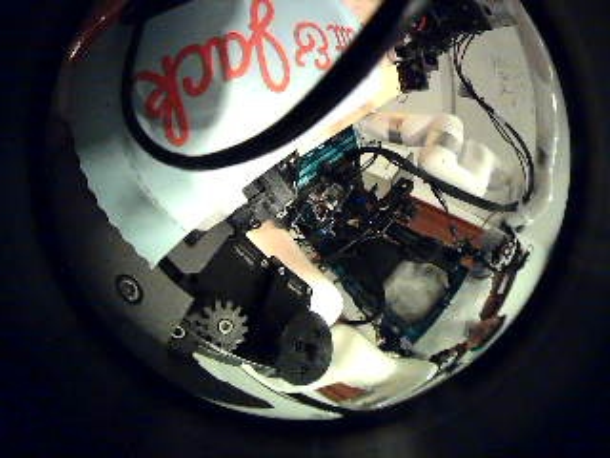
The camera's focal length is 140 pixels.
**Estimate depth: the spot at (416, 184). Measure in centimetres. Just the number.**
131.9

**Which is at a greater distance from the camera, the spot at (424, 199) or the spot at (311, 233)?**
spot at (424, 199)

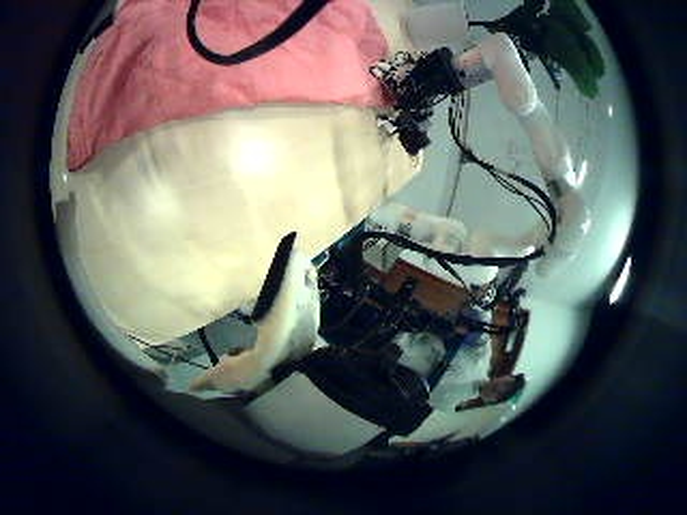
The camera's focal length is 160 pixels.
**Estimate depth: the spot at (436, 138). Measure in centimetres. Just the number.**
105.6

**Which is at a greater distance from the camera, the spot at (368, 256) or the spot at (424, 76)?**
spot at (368, 256)

